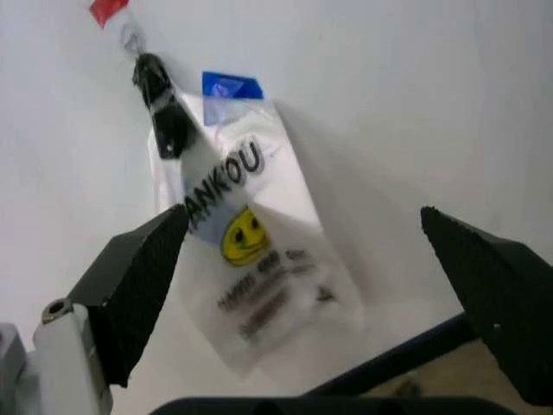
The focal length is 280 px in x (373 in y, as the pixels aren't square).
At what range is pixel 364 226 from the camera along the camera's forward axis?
463 mm

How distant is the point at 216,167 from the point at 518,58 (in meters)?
0.431

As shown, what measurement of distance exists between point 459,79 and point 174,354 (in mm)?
644

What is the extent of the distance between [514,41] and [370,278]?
319 millimetres

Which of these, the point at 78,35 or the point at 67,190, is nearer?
the point at 78,35

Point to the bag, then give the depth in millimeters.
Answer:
(241,251), 482 millimeters

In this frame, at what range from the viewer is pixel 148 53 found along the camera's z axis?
1.351 feet

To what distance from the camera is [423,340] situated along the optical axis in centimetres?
51.9

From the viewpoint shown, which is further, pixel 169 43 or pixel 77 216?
pixel 77 216

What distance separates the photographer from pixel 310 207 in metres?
0.382

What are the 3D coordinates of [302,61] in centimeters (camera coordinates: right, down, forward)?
(4.1, -15.6, 39.2)

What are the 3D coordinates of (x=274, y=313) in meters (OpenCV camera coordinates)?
(0.002, 0.144, 0.529)

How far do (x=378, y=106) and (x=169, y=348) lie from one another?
1.797 ft

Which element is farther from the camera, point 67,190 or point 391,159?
point 67,190

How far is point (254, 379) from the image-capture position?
0.612 m

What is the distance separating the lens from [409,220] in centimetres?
45.0

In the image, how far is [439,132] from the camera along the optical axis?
0.401 m

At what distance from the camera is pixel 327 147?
0.427m
